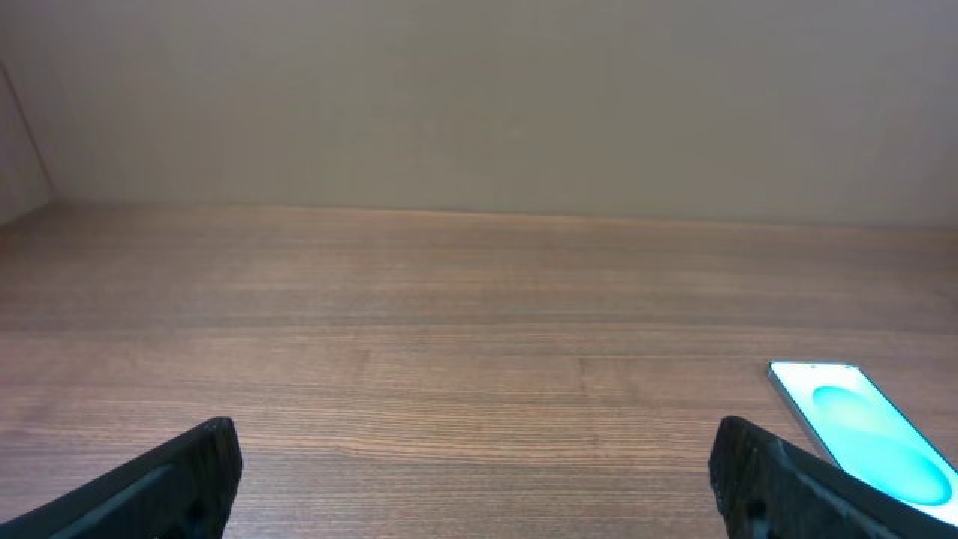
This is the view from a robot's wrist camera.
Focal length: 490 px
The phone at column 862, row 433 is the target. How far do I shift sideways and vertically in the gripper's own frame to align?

right by 25.3 cm, then down by 16.4 cm

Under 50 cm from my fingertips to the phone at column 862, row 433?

yep

